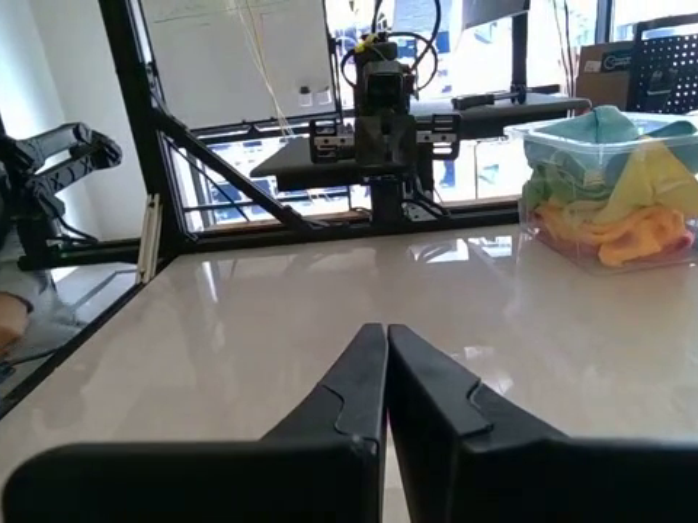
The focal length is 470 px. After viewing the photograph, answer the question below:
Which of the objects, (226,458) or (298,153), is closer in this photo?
(226,458)

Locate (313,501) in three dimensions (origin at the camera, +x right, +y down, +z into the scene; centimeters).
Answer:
(-0.3, 1.9, 3.7)

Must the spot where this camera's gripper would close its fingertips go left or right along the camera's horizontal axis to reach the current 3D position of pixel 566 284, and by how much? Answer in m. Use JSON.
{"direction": "right", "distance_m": 0.233}

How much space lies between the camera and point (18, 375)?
0.457 meters

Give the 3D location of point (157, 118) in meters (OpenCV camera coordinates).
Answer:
(-0.276, -0.206, 0.680)

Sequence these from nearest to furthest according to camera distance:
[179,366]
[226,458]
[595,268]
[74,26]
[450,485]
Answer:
[226,458] → [450,485] → [179,366] → [595,268] → [74,26]

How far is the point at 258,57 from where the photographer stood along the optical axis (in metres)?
2.709

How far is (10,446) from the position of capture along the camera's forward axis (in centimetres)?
36.4

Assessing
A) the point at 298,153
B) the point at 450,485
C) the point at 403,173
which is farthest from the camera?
the point at 298,153

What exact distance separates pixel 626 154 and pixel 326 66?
2.520m

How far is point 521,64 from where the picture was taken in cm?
143.4

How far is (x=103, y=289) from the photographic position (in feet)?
2.178

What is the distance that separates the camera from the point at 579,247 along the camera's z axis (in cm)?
56.8

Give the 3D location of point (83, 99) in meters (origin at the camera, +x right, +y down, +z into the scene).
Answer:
(-1.597, -0.975, 2.821)

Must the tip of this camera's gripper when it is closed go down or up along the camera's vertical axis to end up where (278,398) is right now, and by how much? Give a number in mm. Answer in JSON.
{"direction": "down", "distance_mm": 94}

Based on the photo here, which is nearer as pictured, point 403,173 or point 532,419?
point 532,419

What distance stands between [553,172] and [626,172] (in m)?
0.100

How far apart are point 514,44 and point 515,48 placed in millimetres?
13

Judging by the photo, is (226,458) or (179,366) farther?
(179,366)

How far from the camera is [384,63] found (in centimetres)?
56.4

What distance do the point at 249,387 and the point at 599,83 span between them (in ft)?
7.727

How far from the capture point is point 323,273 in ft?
2.089

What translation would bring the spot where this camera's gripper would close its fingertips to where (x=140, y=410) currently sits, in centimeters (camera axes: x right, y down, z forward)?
(-18.4, 10.5, 28.2)

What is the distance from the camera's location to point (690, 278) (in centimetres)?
50.9

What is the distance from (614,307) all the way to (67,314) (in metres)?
0.631

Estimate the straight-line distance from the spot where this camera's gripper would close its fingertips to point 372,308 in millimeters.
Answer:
415

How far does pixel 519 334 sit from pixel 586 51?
7.313 feet
